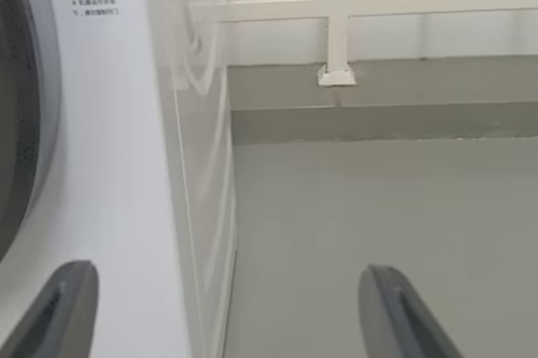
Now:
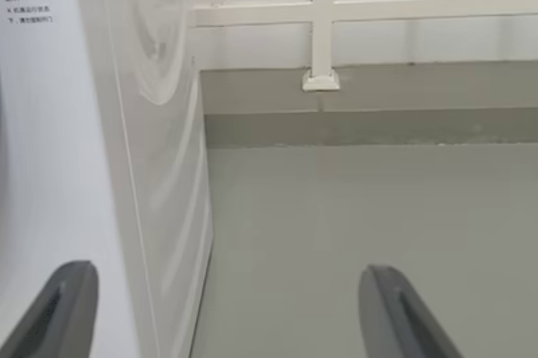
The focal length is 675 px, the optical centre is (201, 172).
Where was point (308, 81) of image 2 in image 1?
[324, 76]
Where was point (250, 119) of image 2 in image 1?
[270, 114]
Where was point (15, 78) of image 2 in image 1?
[76, 71]
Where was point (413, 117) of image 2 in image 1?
[430, 112]
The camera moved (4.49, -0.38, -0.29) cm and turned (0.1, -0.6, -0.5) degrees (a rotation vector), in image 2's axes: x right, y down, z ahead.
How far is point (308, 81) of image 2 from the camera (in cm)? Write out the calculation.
Match in image 1: (324, 76)
Lens distortion: small
Corrected for the turn = (324, 76) rotated by (-0.1, 0.6, 0.5) degrees = (332, 78)
Disparity in x = 332 - 308 = 24 px
Pixels from centre = 332 - 201 = 131 px
Depth = (focal length * move right - pixels from centre * move ahead) / disparity = (675 * 4.49 - 131 * (-0.29)) / 24 = (3030.75 - (-37.99)) / 24 = 3068.74 / 24 = 127.9 cm
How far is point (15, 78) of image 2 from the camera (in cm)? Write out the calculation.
Match in image 1: (76, 71)
Lens distortion: small
Corrected for the turn = (76, 71) rotated by (-0.1, 0.6, 0.5) degrees = (84, 71)
Disparity in x = 84 - 15 = 69 px
Pixels from centre = 84 - 201 = -117 px
Depth = (focal length * move right - pixels from centre * move ahead) / disparity = (675 * 4.49 - (-117) * (-0.29)) / 69 = (3030.75 - 33.93) / 69 = 2996.82 / 69 = 43.4 cm
